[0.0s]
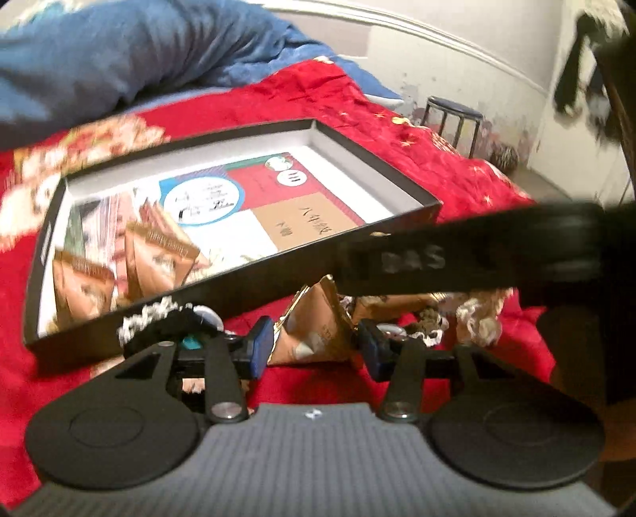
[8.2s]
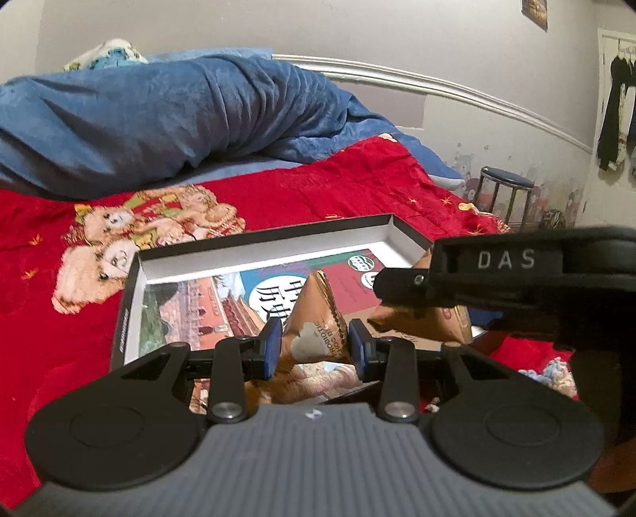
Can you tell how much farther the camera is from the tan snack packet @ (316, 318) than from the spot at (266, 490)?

4.2 inches.

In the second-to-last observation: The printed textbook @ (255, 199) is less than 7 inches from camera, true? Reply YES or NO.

NO.

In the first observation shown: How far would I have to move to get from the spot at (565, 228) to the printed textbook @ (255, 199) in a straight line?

9.9 inches.

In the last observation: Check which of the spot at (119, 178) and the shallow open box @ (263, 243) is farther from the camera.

The spot at (119, 178).

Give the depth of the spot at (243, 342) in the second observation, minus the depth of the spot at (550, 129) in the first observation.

-73.1 inches.

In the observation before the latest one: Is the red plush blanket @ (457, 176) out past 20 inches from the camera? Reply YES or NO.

NO.

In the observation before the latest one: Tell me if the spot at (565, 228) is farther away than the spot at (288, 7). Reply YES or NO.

NO.

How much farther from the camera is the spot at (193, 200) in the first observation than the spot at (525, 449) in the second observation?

8.8 inches.

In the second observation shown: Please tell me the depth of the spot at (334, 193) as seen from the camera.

21.0 inches.

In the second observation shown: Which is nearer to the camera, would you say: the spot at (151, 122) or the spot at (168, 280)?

The spot at (168, 280).

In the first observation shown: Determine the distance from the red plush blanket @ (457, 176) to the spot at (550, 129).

110.7 inches.

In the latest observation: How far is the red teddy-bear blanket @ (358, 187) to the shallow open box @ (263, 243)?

11.7 inches.

